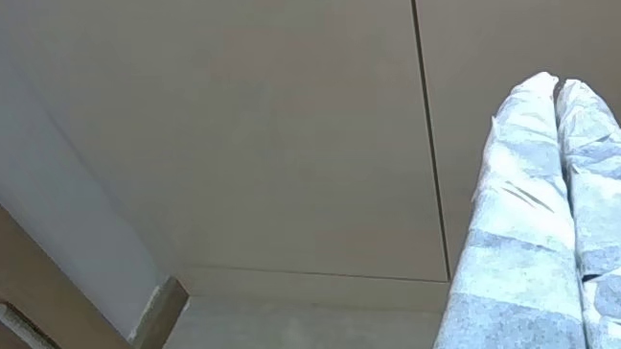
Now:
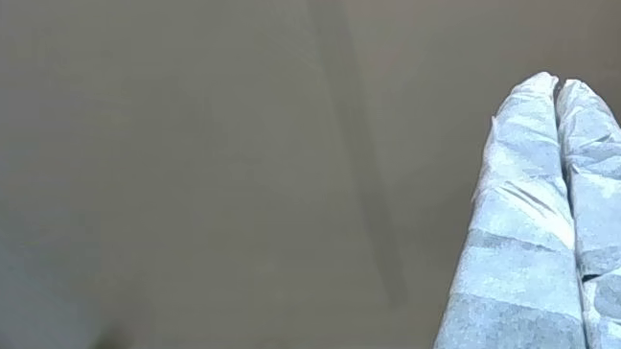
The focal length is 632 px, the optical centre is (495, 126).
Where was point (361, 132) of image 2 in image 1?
[435, 100]
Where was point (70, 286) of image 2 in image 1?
[152, 225]
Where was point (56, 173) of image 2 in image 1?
[153, 116]
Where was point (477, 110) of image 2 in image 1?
hidden
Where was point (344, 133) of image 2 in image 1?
[419, 99]
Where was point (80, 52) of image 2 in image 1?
[189, 3]
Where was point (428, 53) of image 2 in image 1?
[508, 27]
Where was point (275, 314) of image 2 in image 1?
[333, 272]
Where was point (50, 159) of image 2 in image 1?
[149, 102]
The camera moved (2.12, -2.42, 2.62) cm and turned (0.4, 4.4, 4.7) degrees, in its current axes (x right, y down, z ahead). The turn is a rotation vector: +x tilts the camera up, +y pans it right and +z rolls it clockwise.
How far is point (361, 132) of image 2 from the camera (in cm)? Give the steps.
Match in image 1: (435, 100)
Lens distortion: small
Without the rotation = (435, 100) rotated by (-0.4, -4.4, -4.7) degrees = (384, 111)
Disparity in x = 384 − 361 = 23 px
Pixels from centre = 384 − 495 = -111 px
Depth = (focal length × move right − pixels from centre × move ahead) / disparity = (632 × 2.12 − (-111) × 2.62) / 23 = (1339.84 − (-290.82)) / 23 = 1630.66 / 23 = 70.9 cm
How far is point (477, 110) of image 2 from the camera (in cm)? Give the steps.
Match in image 1: hidden, so can't triangulate
Depth ≈ 68.0 cm
